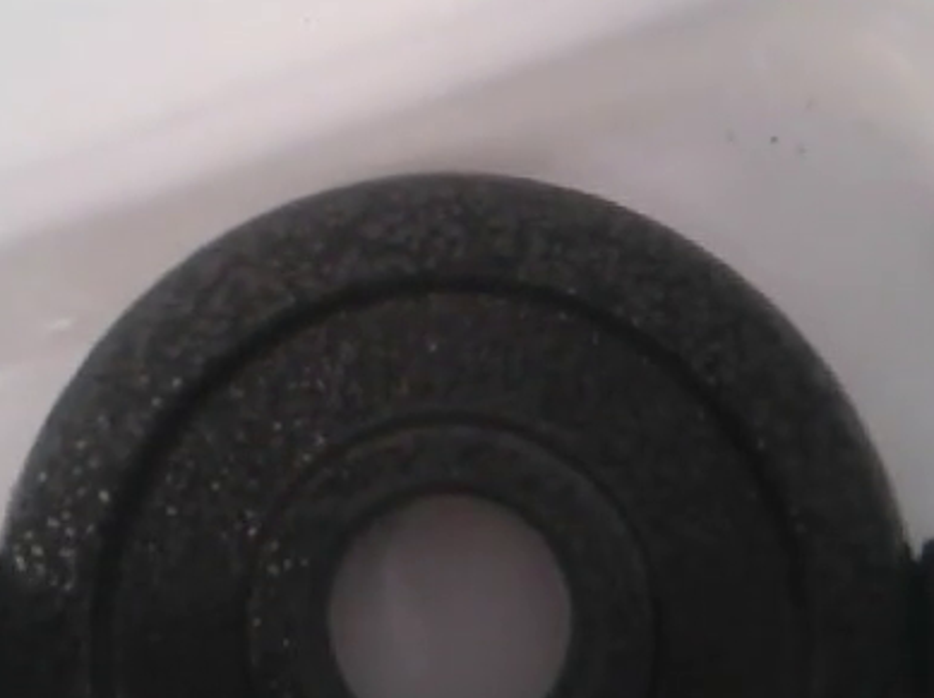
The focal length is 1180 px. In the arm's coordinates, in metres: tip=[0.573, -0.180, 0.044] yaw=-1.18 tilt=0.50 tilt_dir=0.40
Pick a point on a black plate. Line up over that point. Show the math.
Black plate: pixel (447, 584)
Spot straight below the gripper: (448, 616)
Error right in the picture ≈ 0.000 m
Error up in the picture ≈ 0.003 m
Picture right, in the arm's axes = (cos(yaw), sin(yaw)) = (cos(-1.18), sin(-1.18)) = (0.381, -0.925)
Picture up, in the arm's axes = (-sin(yaw), cos(yaw)) = (0.925, 0.381)
Move = error right * picture right + error up * picture up = 0.000 * (0.381, -0.925) + 0.003 * (0.925, 0.381) = (0.003, 0.001) m
Goal = tip + move = (0.573, -0.180) + (0.003, 0.001) = (0.576, -0.179) m
Distance to move = sqrt(0.003^2 + 0.001^2) = 0.003 m
Lined up already (within 0.02 m)? 0.003 < 0.02, so yes
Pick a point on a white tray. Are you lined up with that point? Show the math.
White tray: pixel (795, 106)
Spot straight below the gripper: (448, 616)
Error right in the picture ≈ 0.041 m
Error up in the picture ≈ 0.059 m
Picture right, in the arm's axes = (cos(yaw), sin(yaw)) = (cos(-1.18), sin(-1.18)) = (0.381, -0.925)
Picture up, in the arm's axes = (-sin(yaw), cos(yaw)) = (0.925, 0.381)
Move = error right * picture right + error up * picture up = 0.041 * (0.381, -0.925) + 0.059 * (0.925, 0.381) = (0.070, -0.015) m
Goal = tip + move = (0.573, -0.180) + (0.070, -0.015) = (0.643, -0.195) m
Distance to move = sqrt(0.070^2 + (-0.015)^2) = 0.072 m
Lined up (within 0.02 m)? 0.072 >= 0.02, so no
